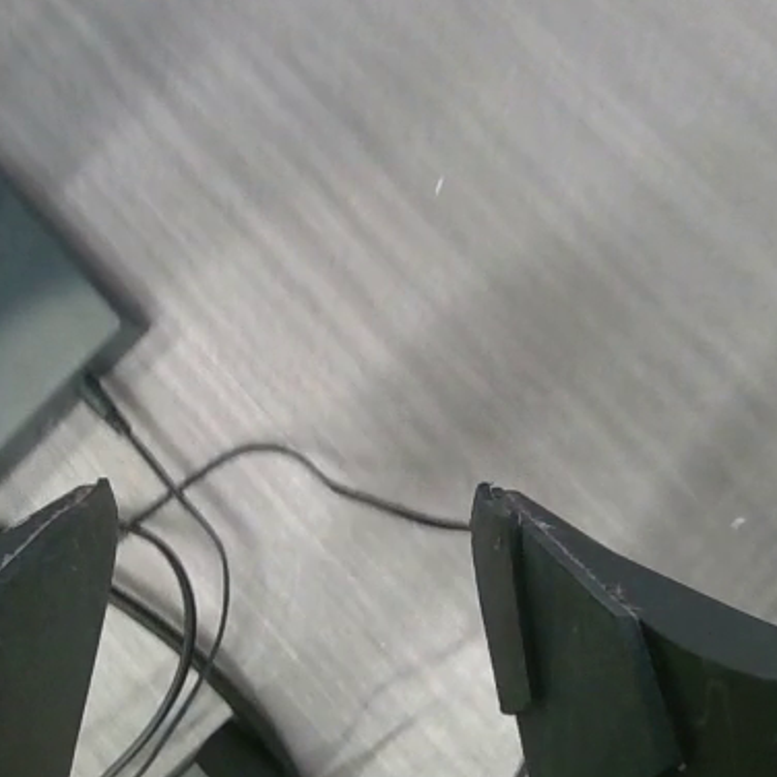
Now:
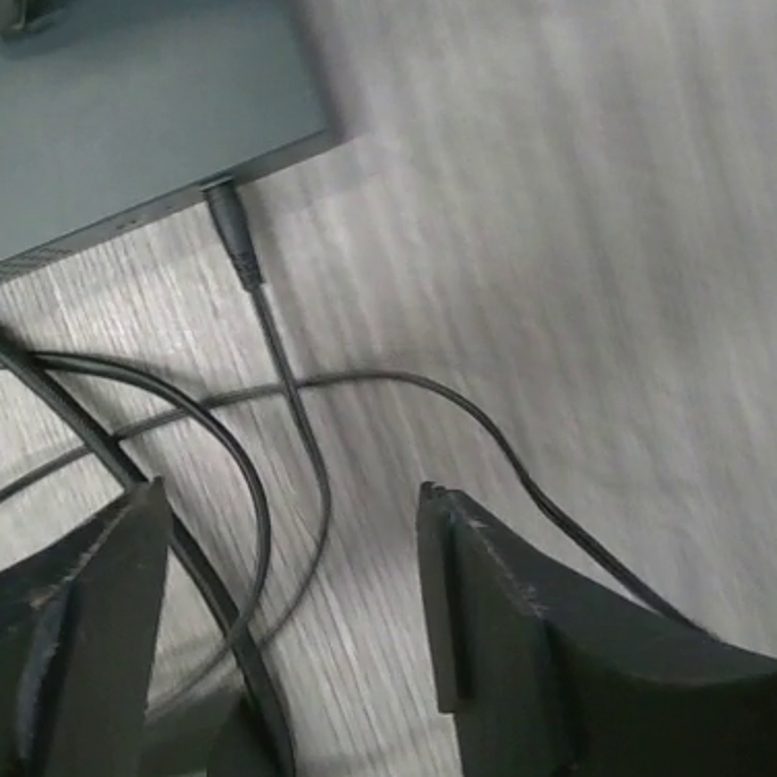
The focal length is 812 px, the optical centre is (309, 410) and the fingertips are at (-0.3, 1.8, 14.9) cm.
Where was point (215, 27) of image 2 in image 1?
[43, 295]
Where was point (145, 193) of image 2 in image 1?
[37, 402]
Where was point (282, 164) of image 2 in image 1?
[119, 353]
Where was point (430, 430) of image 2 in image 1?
[278, 479]
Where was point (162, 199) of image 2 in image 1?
[54, 401]
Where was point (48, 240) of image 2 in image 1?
out of view
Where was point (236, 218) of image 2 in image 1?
[99, 394]
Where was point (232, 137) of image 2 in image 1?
[73, 350]
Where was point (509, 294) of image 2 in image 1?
[287, 371]
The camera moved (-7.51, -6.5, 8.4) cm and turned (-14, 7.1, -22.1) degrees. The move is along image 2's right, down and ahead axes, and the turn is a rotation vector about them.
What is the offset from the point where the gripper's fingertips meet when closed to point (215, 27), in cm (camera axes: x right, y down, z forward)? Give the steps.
Match in image 1: (43, 295)
Lens distortion: small
Corrected for the turn = (43, 295) rotated by (14, -7.1, 22.1) degrees = (14, -54)
Shift in x = 14 - 215 = -201 px
Pixels from centre = 14 - 309 = -295 px
Depth = (focal length × move right - pixels from centre × move ahead) / shift = (812 × (-7.51) - (-295) × 8.4) / (-201) = (-6098.12 - (-2478)) / (-201) = -3620.12 / (-201) = 18.0 cm
Right of the camera = (x - centre x) × depth / focal length = (215 - 309) × 18.0 / 812 = -2.1 cm
Down from the camera = (y - centre y) × depth / focal length = (27 - 410) × 18.0 / 812 = -8.5 cm
From the fingertips = (right, down, depth) - fingertips = (-2.1, -8.5, 18.0) - (-0.3, 1.8, 14.9) = (-1.8, -10.3, 3.1) cm
Is that point where the fingertips would close? no
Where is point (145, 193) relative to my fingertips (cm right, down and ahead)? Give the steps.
Match in image 1: (37, 402)
Lens distortion: small
Corrected for the turn = (37, 402) rotated by (14, -7.1, 22.1) degrees = (-29, 63)
Shift in x = -29 - 145 = -174 px
Pixels from centre = -29 - 309 = -338 px
Depth = (focal length × move right - pixels from centre × move ahead) / shift = (812 × (-7.51) - (-338) × 8.4) / (-174) = (-6098.12 - (-2839.2)) / (-174) = -3258.92 / (-174) = 18.7 cm
Right of the camera = (x - centre x) × depth / focal length = (145 - 309) × 18.7 / 812 = -3.8 cm
Down from the camera = (y - centre y) × depth / focal length = (193 - 410) × 18.7 / 812 = -5.0 cm
From the fingertips = (right, down, depth) - fingertips = (-3.8, -5.0, 18.7) - (-0.3, 1.8, 14.9) = (-3.5, -6.8, 3.8) cm
Is that point where the fingertips would close? no
